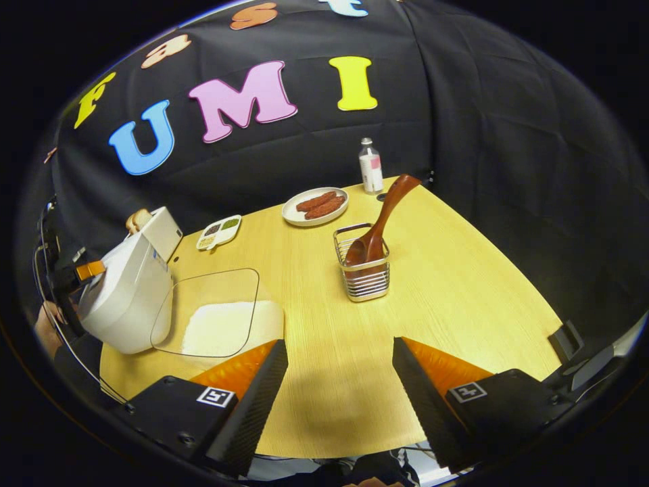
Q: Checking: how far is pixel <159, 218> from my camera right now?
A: 0.62 m
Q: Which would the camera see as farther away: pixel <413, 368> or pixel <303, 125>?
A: pixel <303, 125>
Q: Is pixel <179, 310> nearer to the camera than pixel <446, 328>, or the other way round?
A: pixel <446, 328>
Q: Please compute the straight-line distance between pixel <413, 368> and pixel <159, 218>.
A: 0.85 m
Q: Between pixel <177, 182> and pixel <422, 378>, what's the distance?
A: 0.95 m
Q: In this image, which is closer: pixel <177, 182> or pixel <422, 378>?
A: pixel <422, 378>
